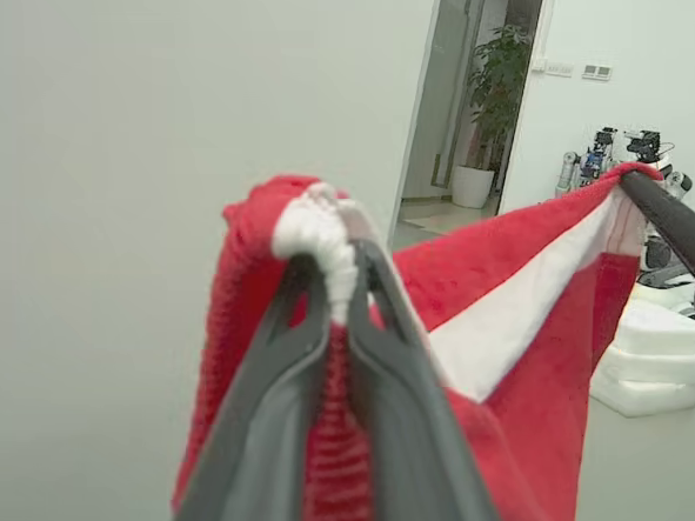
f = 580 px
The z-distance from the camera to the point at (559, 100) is 381 cm.
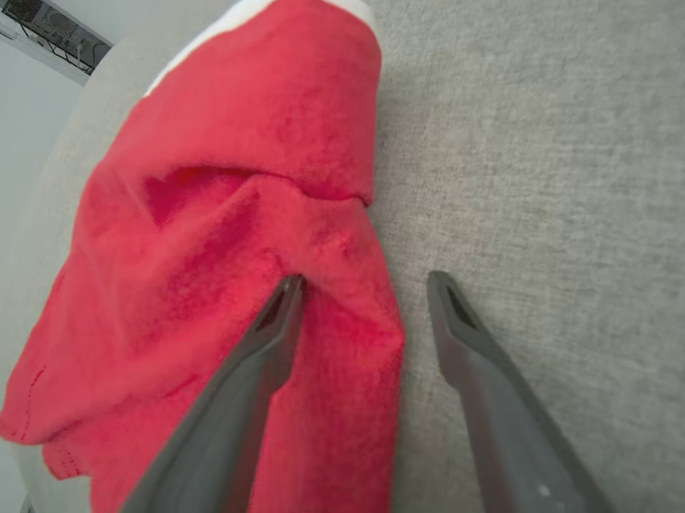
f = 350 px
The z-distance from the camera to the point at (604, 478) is 7 cm.
